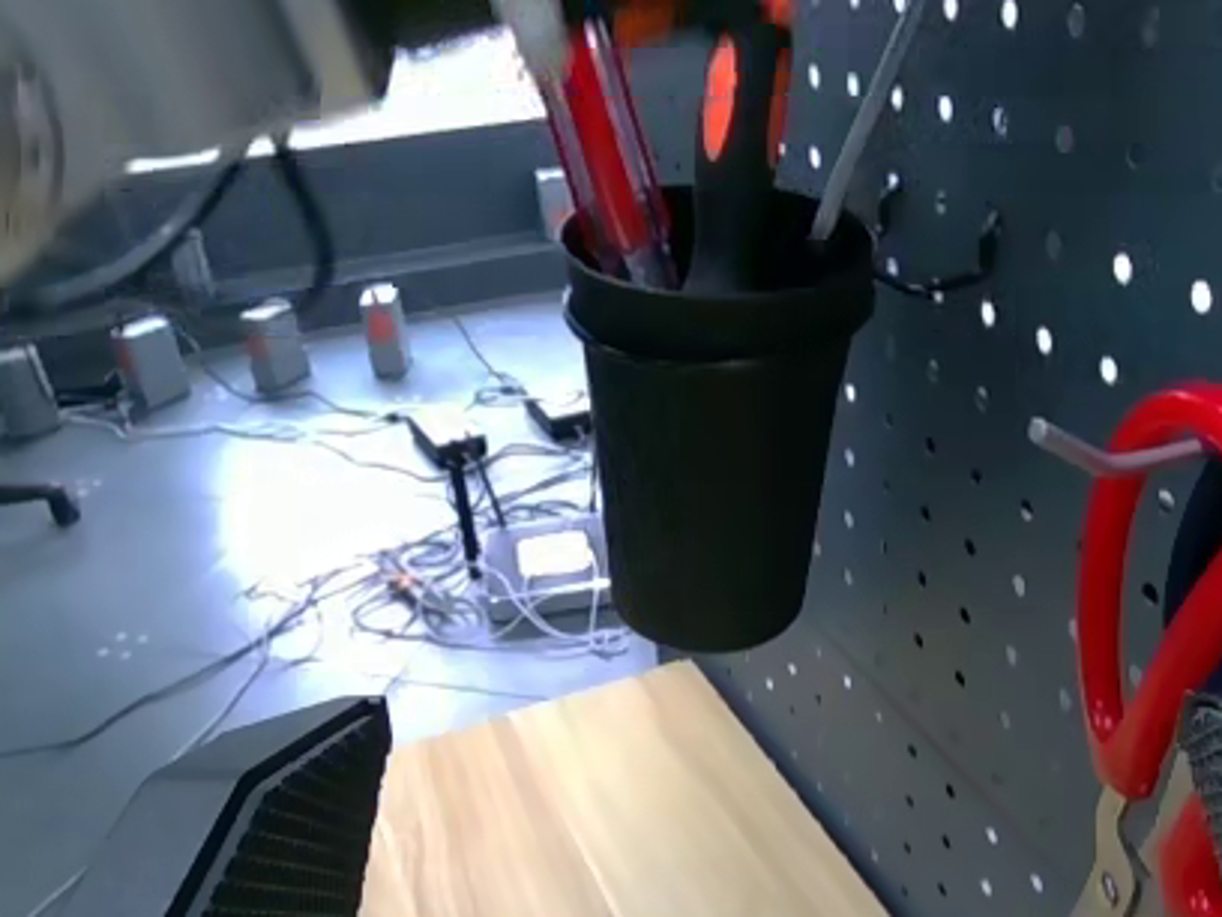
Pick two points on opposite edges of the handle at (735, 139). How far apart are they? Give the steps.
Physical span: about 1.8 cm
Opposite edges: (699, 135), (776, 145)
Apparent span = sqrt((776 - 699)^2 + (145 - 135)^2) = 78 px
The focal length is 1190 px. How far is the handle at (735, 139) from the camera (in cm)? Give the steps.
Depth = focal length * physical span / apparent span = 1190 * 1.8 / 78 = 27.5 cm
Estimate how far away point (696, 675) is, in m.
0.628
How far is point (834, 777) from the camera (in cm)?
50.1
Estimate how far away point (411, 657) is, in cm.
182.0
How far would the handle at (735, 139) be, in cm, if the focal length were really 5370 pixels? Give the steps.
Depth = focal length * physical span / apparent span = 5370 * 1.8 / 78 = 123.9 cm
